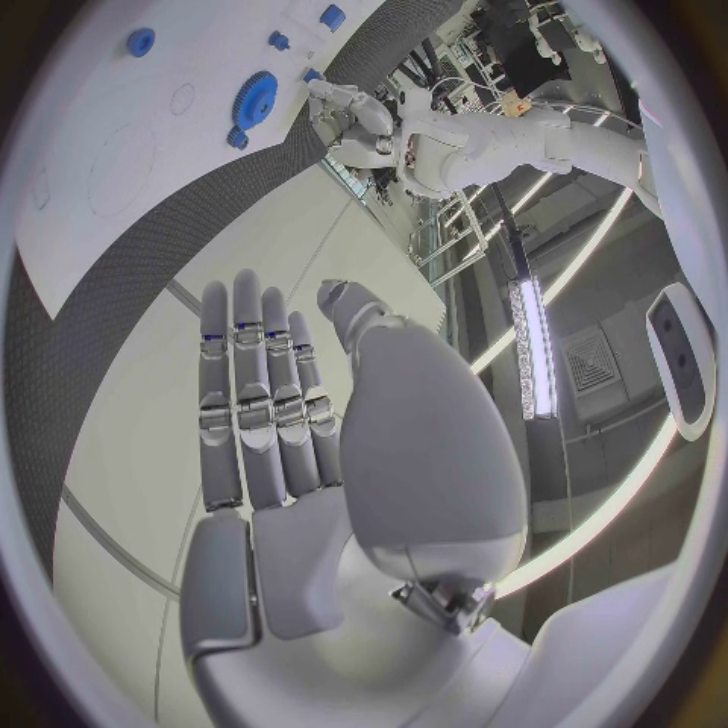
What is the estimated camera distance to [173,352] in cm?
69.1

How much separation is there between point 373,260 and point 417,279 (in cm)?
46.2

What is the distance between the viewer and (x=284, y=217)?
3.483ft

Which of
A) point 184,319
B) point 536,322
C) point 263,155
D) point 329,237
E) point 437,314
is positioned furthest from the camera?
point 437,314

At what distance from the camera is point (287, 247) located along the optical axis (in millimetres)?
1103

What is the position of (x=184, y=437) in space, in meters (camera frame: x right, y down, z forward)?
(-0.907, 0.307, 0.814)

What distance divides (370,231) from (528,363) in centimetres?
126.0

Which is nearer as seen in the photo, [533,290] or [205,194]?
[205,194]

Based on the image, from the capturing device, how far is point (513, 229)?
571mm

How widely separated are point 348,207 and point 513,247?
3.617 feet

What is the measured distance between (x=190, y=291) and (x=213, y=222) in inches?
27.85

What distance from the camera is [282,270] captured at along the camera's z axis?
3.624 feet

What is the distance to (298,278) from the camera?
1.171 meters

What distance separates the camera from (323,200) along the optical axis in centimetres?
119.6

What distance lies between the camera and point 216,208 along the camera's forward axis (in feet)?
0.842

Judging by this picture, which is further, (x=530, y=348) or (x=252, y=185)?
(x=530, y=348)

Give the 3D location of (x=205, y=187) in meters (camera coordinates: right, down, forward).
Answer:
(-0.211, -0.194, 0.195)

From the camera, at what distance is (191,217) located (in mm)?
208

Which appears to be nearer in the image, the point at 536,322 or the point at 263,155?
the point at 263,155

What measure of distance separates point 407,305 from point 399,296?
10.2 cm

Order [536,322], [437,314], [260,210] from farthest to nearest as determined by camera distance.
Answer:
[437,314], [260,210], [536,322]

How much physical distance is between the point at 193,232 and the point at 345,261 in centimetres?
118.6

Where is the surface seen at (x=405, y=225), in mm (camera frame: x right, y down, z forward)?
(884, -2095, 3493)
